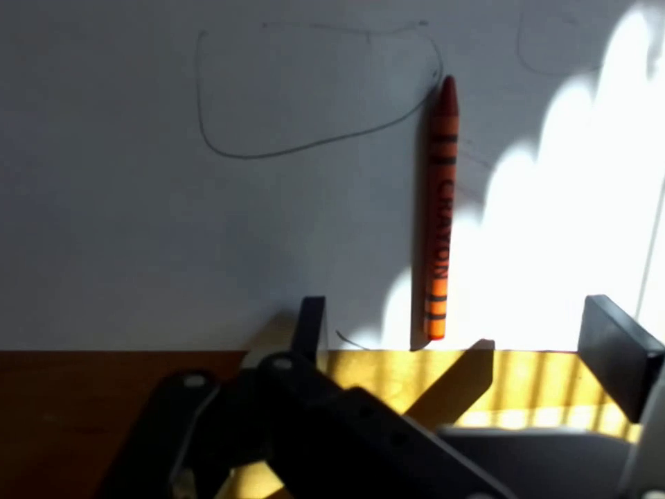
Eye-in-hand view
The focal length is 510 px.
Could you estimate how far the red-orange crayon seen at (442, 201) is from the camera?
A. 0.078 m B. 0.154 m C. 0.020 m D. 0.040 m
B
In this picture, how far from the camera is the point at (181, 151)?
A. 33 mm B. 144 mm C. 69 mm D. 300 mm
B
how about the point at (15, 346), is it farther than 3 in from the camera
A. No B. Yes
B
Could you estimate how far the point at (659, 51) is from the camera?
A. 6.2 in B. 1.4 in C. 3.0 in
A
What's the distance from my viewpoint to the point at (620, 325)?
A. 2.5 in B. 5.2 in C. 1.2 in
B
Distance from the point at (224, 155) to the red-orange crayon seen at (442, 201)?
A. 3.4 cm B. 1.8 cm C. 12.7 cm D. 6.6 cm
D
